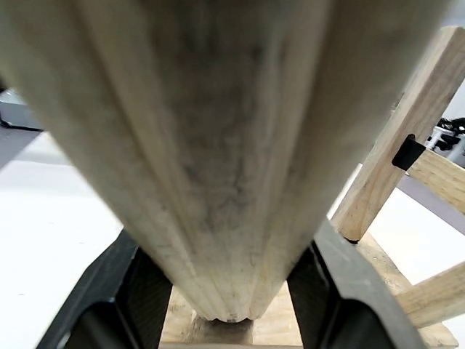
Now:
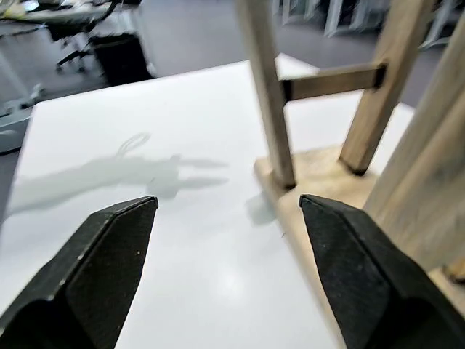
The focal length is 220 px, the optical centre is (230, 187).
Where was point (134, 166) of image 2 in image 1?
hidden
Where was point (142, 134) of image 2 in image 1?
hidden
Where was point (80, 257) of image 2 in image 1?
on the gripper
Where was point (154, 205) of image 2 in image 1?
on the gripper
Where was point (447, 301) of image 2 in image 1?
on the gripper
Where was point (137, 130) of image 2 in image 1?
hidden
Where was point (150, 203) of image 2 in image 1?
on the gripper
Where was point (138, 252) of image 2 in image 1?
on the gripper
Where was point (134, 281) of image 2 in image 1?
on the gripper
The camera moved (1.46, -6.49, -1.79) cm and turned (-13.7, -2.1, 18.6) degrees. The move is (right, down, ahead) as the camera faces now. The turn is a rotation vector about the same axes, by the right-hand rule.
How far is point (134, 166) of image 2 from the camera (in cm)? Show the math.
Match in image 1: hidden, so can't triangulate
Depth by eye ≈ 34.7 cm
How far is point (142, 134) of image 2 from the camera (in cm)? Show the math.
Match in image 1: hidden, so can't triangulate
Depth by eye ≈ 40.9 cm
